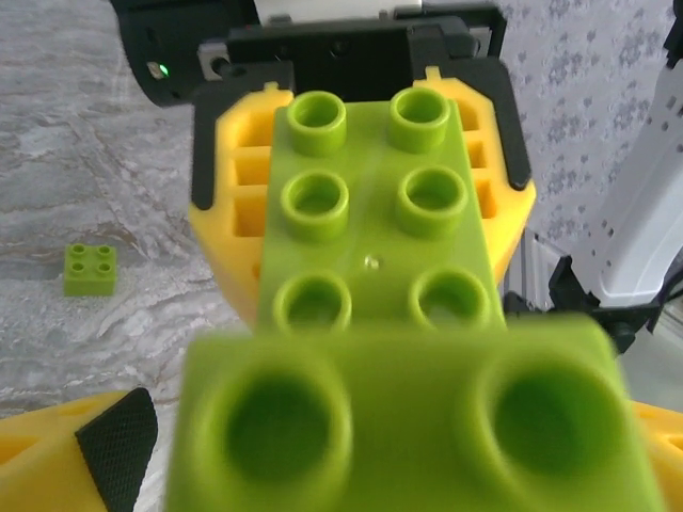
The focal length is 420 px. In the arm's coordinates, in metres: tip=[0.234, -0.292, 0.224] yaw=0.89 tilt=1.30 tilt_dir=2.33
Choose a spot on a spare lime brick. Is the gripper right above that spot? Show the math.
Spare lime brick: at (90, 269)
Where the gripper would land: below the picture
Offset right in the picture: about -0.119 m
Offset up in the picture: about 0.162 m
Picture right, in the arm's axes = (cos(yaw), sin(yaw)) = (cos(0.89), sin(0.89)) = (0.629, 0.777)
Picture up, in the arm's axes = (-sin(yaw), cos(yaw)) = (-0.777, 0.629)
Move = offset right * picture right + offset up * picture up = -0.119 * (0.629, 0.777) + 0.162 * (-0.777, 0.629) = (-0.201, 0.009) m
Goal = tip + move = (0.234, -0.292) + (-0.201, 0.009) = (0.033, -0.283) m
Length of the move = sqrt((-0.201)^2 + 0.009^2) = 0.201 m
Lined up (within 0.02 m)? 0.201 >= 0.02, so no
